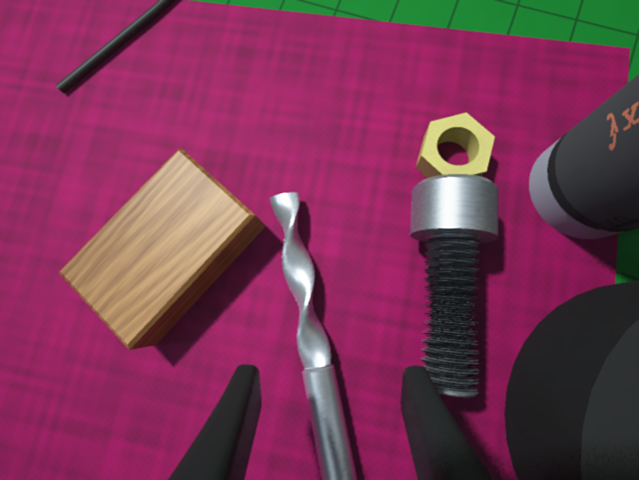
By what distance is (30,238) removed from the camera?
171mm

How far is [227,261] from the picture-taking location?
154mm

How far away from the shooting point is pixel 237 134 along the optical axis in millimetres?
172

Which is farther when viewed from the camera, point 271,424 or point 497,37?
point 497,37

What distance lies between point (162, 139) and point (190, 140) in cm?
1.4

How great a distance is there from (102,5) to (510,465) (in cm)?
27.7

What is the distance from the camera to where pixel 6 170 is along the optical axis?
0.178 metres

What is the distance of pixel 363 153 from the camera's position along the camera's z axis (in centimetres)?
16.6

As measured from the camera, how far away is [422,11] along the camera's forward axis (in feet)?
0.580

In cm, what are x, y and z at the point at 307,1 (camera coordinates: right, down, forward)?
(-0.6, -11.6, 18.3)

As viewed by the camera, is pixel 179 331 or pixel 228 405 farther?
pixel 179 331

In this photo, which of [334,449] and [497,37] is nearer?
[334,449]

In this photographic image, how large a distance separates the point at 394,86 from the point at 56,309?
18.0 cm

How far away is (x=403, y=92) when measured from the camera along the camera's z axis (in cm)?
16.9

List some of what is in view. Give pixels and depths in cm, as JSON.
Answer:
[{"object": "nut", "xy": [459, 135], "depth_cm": 15.6}, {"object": "block", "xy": [161, 251], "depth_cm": 14.2}, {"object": "bolt", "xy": [452, 265], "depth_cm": 13.2}]

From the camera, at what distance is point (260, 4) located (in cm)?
18.5

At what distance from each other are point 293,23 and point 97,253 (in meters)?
0.136

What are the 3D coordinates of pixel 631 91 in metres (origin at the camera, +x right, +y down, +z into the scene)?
(0.085, -0.040, 0.102)
